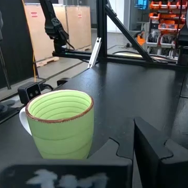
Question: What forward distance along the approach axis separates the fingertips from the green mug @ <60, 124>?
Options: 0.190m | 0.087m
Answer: 0.087m

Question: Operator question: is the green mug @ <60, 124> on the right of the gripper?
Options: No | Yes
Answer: No

